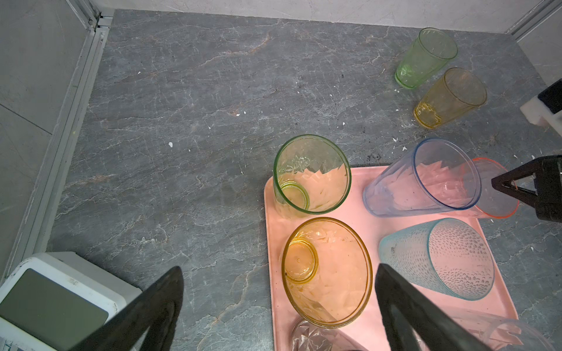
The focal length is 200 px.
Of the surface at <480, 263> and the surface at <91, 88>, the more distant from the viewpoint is the surface at <91, 88>.
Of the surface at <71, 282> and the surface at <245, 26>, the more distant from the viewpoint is the surface at <245, 26>.
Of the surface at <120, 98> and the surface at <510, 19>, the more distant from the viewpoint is the surface at <510, 19>.
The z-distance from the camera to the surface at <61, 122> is 15.2 inches.
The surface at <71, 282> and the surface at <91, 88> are 12.6 inches apart.
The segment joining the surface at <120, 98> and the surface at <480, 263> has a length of 23.1 inches.
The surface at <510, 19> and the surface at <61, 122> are 46.8 inches apart.
